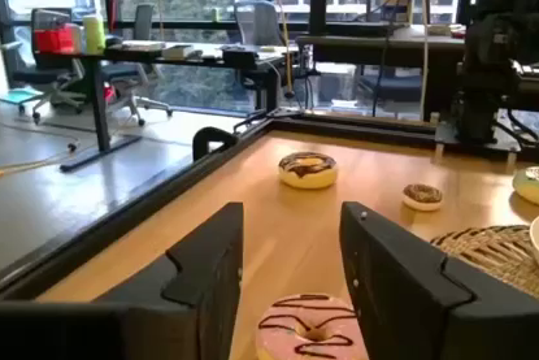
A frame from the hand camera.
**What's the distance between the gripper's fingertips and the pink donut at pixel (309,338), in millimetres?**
Something like 213 millimetres.

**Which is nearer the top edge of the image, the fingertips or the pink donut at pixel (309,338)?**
The fingertips are closer to the top edge than the pink donut at pixel (309,338).

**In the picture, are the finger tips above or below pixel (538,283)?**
In the picture, the finger tips are above pixel (538,283).

